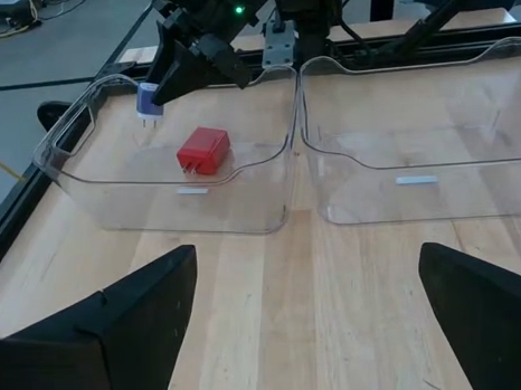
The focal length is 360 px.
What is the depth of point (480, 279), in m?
0.08
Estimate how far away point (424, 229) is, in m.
0.36
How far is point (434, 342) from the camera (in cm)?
28.7
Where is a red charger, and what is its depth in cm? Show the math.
Location: (201, 153)
Endpoints: (182, 147), (226, 154)
Span in pixels = sqrt((226 - 182)^2 + (154 - 147)^2) = 45 px
Real span: about 5.5 cm
Distance = focal length * real span / span in pixels = 360 * 5.5 / 45 = 44.0 cm
